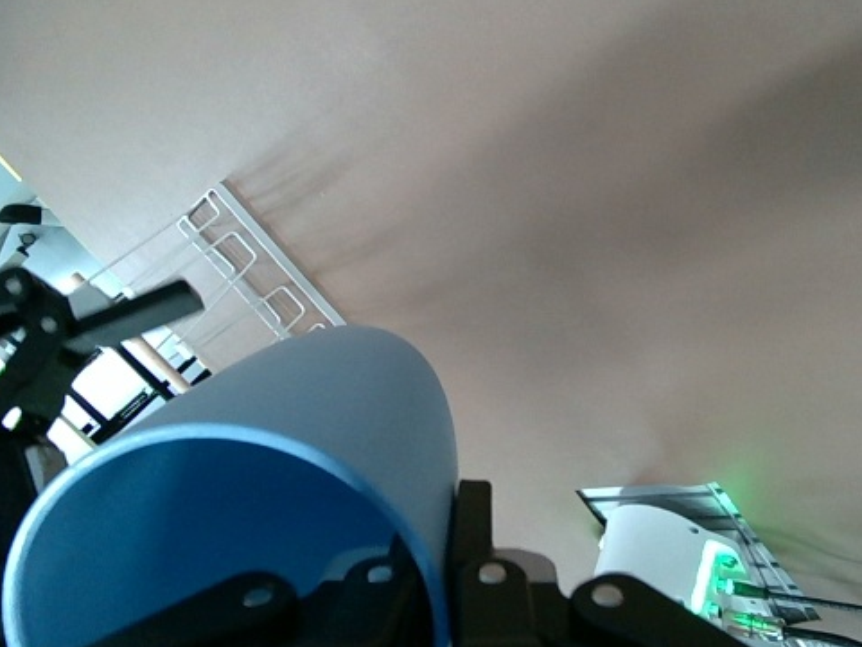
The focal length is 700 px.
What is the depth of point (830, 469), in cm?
61.9
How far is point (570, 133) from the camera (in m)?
0.534
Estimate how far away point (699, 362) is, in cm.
61.5
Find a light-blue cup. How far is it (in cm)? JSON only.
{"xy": [311, 453], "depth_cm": 11.3}
